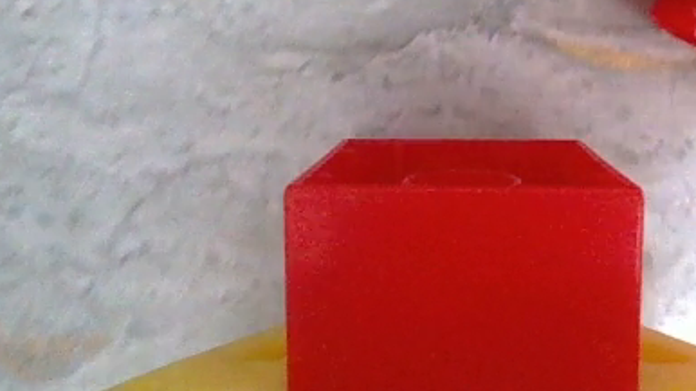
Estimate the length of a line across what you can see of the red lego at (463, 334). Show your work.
Physical size ≈ 2.9 cm
Endpoints: (289, 334), (639, 334)
Size in the image = 639 - 289 = 350 px
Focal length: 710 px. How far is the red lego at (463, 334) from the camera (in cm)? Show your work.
Depth = focal length × physical size / size in the image = 710 × 2.9 / 350 = 5.9 cm
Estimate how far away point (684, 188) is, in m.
0.101
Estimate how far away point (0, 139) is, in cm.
9.9
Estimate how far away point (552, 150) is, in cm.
8.3
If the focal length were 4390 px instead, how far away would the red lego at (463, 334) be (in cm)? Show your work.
Depth = focal length × physical size / size in the image = 4390 × 2.9 / 350 = 36.4 cm
